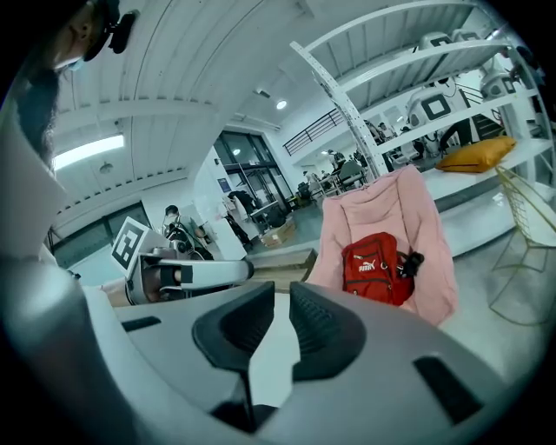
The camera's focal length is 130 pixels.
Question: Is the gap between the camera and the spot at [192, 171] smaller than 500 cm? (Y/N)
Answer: Y

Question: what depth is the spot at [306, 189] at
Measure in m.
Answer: 5.185 m

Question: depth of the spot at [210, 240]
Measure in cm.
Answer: 243.3 cm

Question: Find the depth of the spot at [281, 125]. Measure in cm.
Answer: 619.7 cm

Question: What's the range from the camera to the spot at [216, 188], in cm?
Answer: 326.0 cm

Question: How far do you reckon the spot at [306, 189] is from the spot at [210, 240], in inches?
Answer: 158.3 in

